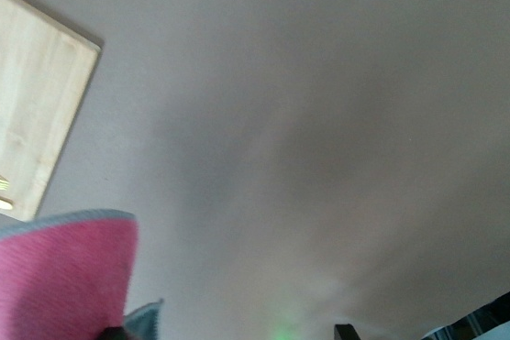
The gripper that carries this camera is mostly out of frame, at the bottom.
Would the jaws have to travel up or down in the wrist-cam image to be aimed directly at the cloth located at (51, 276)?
up
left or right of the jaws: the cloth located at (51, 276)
left
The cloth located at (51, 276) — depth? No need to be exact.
roughly 14 centimetres
